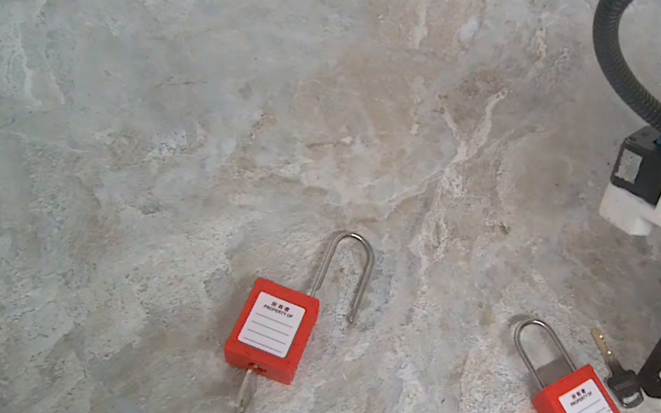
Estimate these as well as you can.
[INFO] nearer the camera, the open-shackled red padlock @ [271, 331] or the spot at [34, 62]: open-shackled red padlock @ [271, 331]
